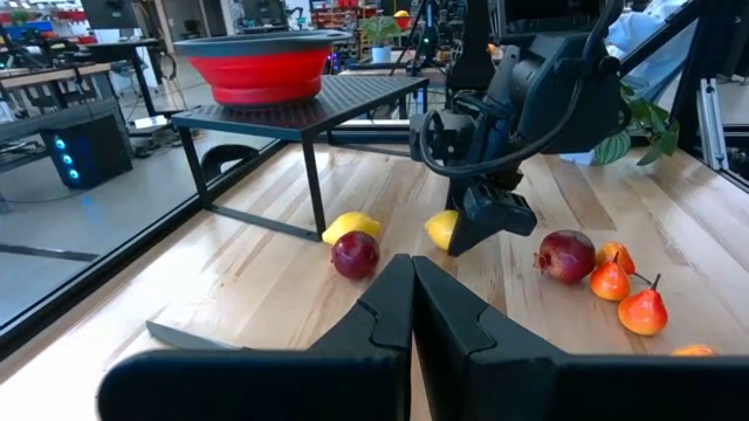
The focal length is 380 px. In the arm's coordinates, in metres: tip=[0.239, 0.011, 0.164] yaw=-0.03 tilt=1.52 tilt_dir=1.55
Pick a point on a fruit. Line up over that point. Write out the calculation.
Fruit: pixel (355, 253)
Spot straight below the gripper: below the image
Gap right in the image ≈ -0.037 m
Gap up in the image ≈ 0.232 m
Image right, in the arm's axes = (cos(yaw), sin(yaw)) = (cos(-0.03), sin(-0.03)) = (1.000, -0.030)
Image up, in the arm's axes = (-sin(yaw), cos(yaw)) = (0.030, 1.000)
Move = gap right · image right + gap up · image up = -0.037 · (1.000, -0.030) + 0.232 · (0.030, 1.000) = (-0.030, 0.233) m
New position = tip + move = (0.239, 0.011) + (-0.030, 0.233) = (0.209, 0.244) m
Length of the move = √((-0.030)² + 0.233²) = 0.235 m
Lined up to begin with (within 0.02 m)? 0.235 ≥ 0.02, so no
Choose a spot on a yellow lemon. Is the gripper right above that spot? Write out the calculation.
Yellow lemon: pixel (355, 221)
Spot straight below the gripper: below the image
Gap right in the image ≈ -0.041 m
Gap up in the image ≈ 0.293 m
Image right, in the arm's axes = (cos(yaw), sin(yaw)) = (cos(-0.03), sin(-0.03)) = (1.000, -0.030)
Image up, in the arm's axes = (-sin(yaw), cos(yaw)) = (0.030, 1.000)
Move = gap right · image right + gap up · image up = -0.041 · (1.000, -0.030) + 0.293 · (0.030, 1.000) = (-0.032, 0.294) m
New position = tip + move = (0.239, 0.011) + (-0.032, 0.294) = (0.207, 0.305) m
Length of the move = √((-0.032)² + 0.294²) = 0.296 m
Lined up (within 0.02 m)? 0.296 ≥ 0.02, so no
